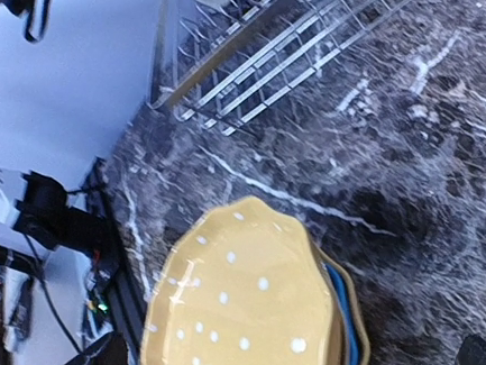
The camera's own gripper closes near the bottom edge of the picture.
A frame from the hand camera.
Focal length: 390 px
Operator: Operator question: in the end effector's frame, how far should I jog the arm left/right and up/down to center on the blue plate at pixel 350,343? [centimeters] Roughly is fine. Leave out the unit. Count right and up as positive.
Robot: (3, -9)
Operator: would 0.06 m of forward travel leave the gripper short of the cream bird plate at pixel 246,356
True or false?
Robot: True.
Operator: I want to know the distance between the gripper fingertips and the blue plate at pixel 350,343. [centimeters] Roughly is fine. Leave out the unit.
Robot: 12
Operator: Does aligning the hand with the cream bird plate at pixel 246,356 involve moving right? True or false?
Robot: False.
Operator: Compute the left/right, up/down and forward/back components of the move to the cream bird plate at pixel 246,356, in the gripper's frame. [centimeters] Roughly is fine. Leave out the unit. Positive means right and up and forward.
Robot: (-3, -11, 9)
